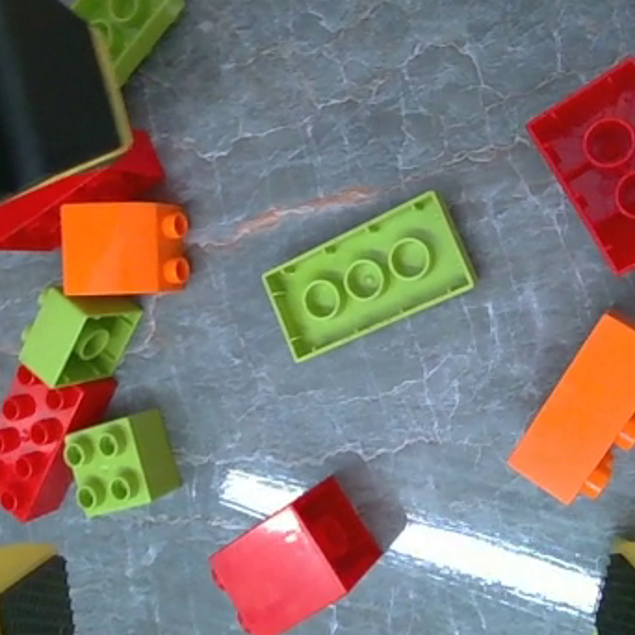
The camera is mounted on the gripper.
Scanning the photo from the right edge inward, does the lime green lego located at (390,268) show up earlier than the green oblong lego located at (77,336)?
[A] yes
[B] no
[A] yes
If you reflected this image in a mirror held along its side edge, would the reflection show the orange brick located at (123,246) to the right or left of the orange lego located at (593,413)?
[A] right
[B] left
[A] right
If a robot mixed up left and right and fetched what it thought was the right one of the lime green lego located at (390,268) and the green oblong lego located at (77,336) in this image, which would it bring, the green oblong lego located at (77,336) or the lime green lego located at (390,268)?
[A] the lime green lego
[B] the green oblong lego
[B] the green oblong lego
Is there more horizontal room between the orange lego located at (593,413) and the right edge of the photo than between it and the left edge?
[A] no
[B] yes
[A] no
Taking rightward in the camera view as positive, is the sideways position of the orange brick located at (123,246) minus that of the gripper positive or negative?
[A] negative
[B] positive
[A] negative
